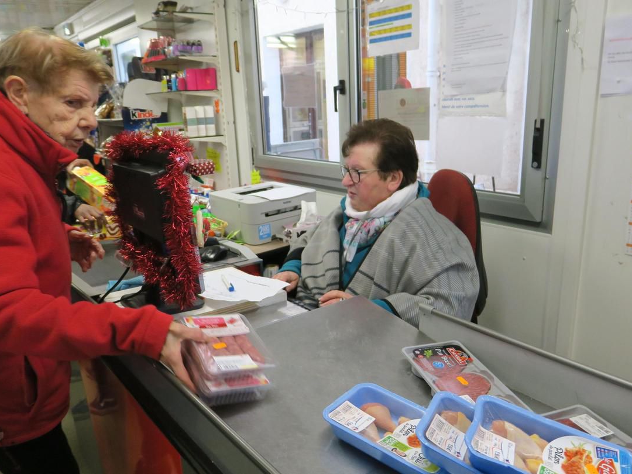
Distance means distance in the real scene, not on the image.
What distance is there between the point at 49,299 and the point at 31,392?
17.6 inches

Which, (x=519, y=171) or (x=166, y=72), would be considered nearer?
(x=519, y=171)

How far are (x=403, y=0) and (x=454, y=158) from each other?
0.81 m

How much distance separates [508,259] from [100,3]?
17.8ft

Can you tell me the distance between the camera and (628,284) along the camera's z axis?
1687mm

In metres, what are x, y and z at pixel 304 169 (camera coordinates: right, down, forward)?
(-0.08, -0.44, 3.08)

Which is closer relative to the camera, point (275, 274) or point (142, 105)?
point (275, 274)

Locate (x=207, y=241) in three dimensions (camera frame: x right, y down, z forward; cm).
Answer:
(-45, 2, 196)

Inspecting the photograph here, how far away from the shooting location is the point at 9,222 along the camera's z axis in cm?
80

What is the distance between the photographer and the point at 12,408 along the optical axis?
108 centimetres

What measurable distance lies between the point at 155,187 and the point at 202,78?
2.61m

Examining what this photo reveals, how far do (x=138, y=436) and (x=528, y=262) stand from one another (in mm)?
1595

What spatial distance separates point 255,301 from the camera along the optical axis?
131 centimetres

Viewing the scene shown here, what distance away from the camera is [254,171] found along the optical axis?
329 cm

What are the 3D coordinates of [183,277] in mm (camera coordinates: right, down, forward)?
(-322, 99, 1144)

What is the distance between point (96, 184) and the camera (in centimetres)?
193

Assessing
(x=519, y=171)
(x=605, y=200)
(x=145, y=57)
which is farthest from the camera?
(x=145, y=57)

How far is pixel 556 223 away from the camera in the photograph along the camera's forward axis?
184cm

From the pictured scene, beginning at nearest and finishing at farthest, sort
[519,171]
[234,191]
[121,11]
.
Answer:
[519,171] → [234,191] → [121,11]

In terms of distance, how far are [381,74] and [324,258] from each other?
1.23 m

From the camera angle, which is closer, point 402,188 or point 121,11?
point 402,188

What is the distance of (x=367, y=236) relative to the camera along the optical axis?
5.61ft

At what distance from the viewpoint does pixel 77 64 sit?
3.24ft
